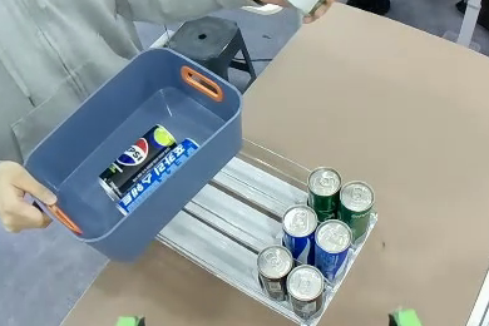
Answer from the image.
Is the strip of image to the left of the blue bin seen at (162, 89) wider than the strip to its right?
No

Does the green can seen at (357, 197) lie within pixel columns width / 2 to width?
Yes

